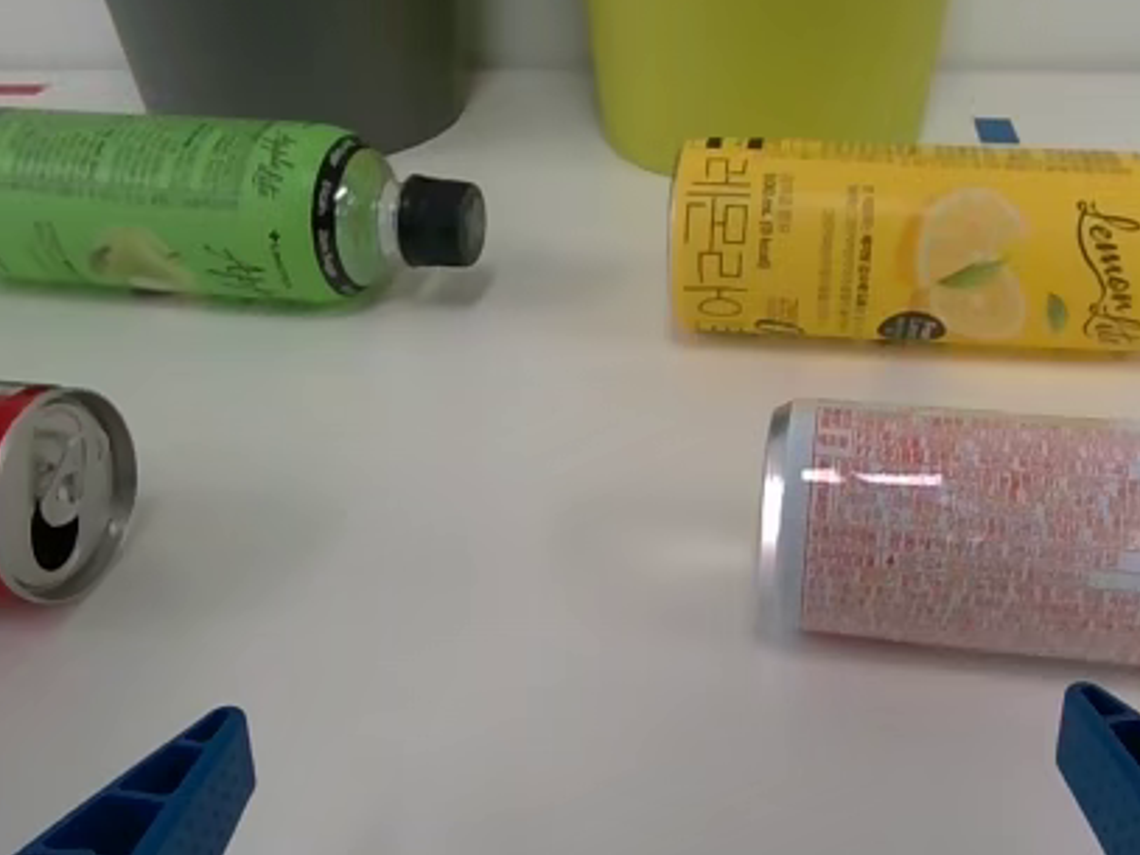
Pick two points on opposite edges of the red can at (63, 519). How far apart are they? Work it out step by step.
Real size ≈ 5.3 cm
Endpoints: (63, 388), (63, 604)
Size in pixels = 604 - 388 = 216 px
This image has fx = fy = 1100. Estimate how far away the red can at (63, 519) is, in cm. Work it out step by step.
Distance from the camera = focal length · real size / size in pixels = 1100 · 5.3 / 216 = 27.0 cm
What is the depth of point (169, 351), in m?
0.378
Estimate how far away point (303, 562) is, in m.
0.285
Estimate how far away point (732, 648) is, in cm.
25.7
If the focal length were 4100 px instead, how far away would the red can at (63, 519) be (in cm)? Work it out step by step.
Distance from the camera = focal length · real size / size in pixels = 4100 · 5.3 / 216 = 100.6 cm
